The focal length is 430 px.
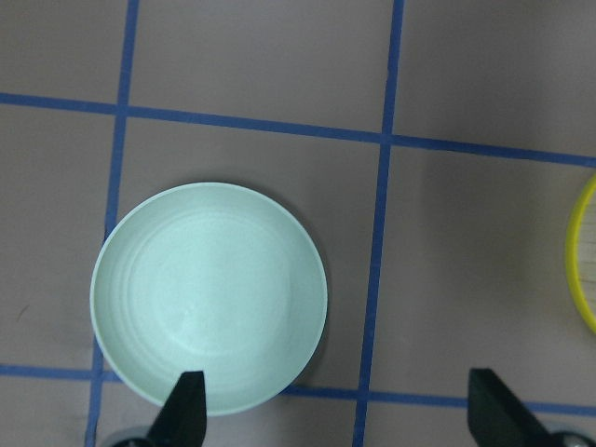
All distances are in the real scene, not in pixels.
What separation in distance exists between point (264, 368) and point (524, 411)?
11.60 inches

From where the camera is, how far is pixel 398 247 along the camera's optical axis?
1.316ft

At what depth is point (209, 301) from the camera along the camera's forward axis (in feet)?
1.276

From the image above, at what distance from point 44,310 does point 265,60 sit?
0.301 meters

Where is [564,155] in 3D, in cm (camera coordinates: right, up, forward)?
(25.0, 6.4, 41.0)

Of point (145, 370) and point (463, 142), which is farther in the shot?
point (463, 142)

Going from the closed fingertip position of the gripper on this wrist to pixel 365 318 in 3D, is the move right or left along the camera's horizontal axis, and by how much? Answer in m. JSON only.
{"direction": "right", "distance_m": 0.047}

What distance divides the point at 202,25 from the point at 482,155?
28.6cm

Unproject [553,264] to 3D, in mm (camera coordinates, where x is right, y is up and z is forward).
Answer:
(240, -39, 410)

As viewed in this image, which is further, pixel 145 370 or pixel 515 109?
pixel 515 109

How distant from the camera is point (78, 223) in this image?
0.386 meters

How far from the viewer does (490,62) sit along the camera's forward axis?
0.405 m

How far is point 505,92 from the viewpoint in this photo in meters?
0.406

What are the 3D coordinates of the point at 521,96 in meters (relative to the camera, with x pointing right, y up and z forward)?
(0.208, 0.120, 0.407)

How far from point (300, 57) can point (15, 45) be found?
255 millimetres

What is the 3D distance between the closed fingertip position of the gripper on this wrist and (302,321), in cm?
22.7

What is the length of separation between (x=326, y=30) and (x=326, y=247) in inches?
7.87

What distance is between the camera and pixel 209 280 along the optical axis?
389 mm

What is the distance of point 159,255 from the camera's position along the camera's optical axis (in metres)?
0.385

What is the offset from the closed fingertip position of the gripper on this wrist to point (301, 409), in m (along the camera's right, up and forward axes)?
(-0.013, -0.113, 0.236)

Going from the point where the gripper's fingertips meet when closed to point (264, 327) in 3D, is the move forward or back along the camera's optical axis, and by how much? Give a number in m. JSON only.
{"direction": "forward", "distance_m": 0.231}

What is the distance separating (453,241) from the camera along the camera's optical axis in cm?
40.4

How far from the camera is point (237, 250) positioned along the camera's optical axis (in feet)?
1.278

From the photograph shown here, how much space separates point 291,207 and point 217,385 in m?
0.172
